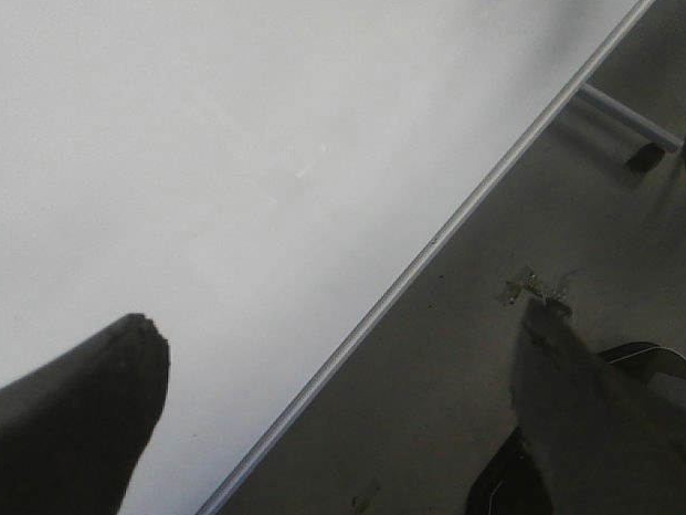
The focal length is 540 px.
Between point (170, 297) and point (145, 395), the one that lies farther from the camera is point (170, 297).
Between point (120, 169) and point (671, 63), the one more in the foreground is point (120, 169).
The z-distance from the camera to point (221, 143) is 32.9 cm.
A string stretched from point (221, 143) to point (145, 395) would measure 24.7 cm.
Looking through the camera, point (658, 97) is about 121.7 cm away.
